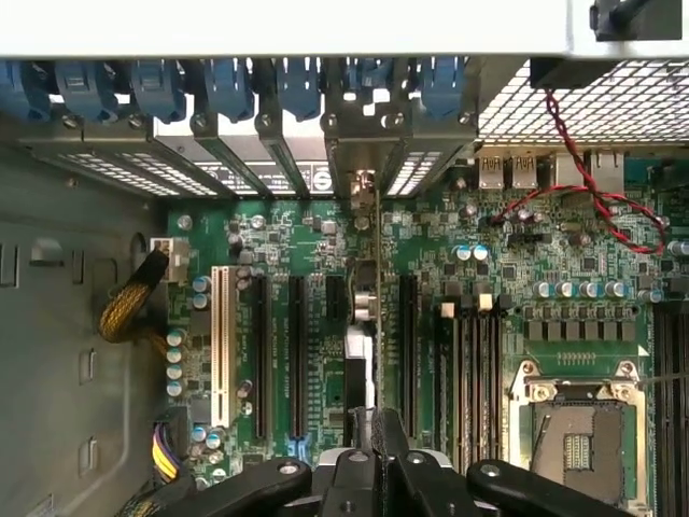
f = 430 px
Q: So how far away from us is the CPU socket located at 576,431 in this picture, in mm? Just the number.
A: 236
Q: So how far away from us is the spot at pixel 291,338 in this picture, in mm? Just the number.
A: 239
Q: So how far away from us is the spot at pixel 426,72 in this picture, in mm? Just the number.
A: 116
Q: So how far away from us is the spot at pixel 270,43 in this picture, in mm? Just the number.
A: 90
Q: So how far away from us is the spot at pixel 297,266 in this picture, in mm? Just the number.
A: 241
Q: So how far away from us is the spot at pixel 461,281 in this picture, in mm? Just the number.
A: 240
